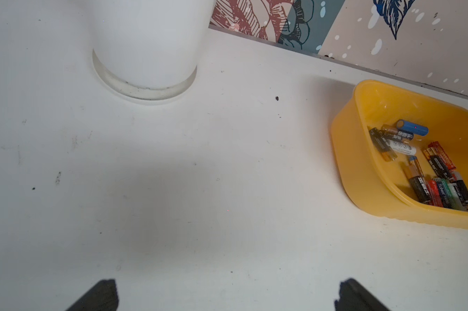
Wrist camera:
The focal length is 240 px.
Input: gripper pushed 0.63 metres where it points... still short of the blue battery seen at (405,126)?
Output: No.
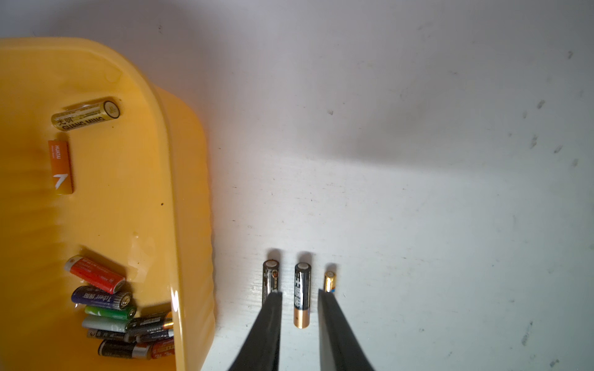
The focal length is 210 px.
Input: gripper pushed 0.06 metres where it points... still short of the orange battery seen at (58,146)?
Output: Yes.
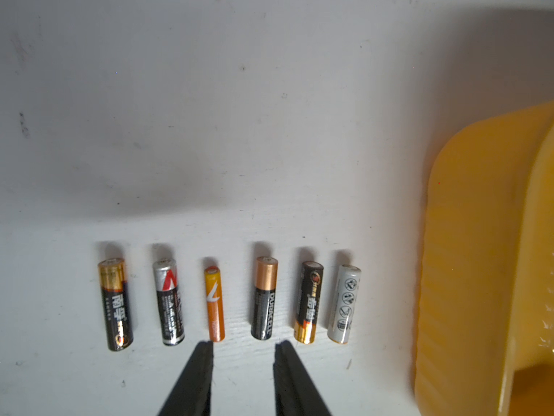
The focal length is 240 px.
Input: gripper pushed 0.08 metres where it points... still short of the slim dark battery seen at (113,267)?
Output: No.
